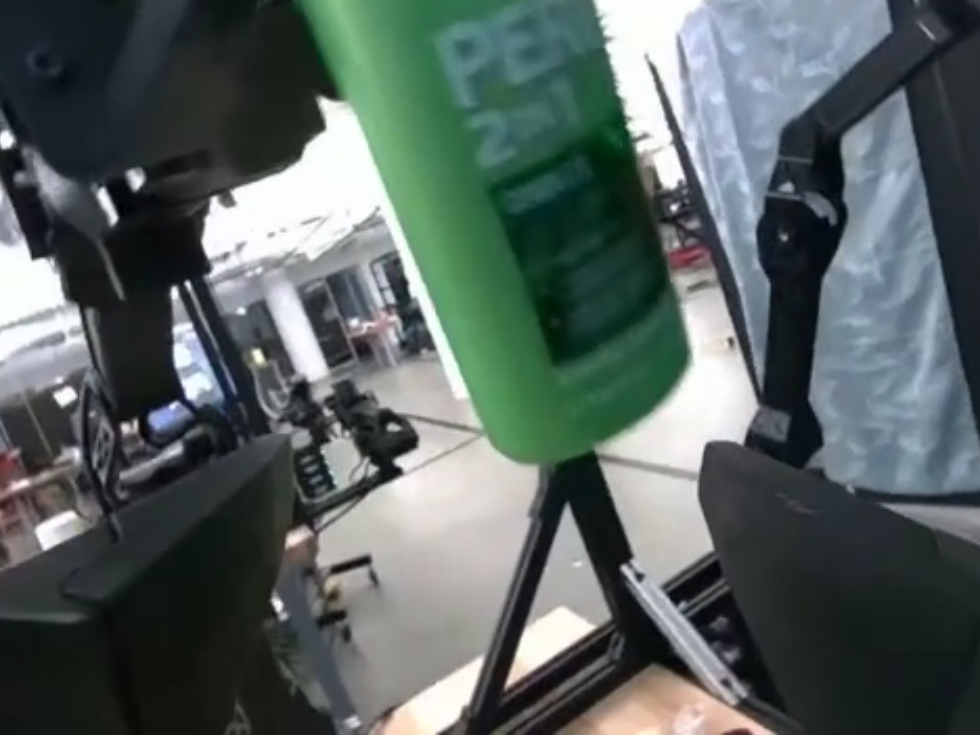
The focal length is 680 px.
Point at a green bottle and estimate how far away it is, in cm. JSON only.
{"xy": [465, 61], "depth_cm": 8.6}
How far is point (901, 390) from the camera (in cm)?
215.4
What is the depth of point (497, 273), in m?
0.096
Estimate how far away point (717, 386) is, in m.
3.964
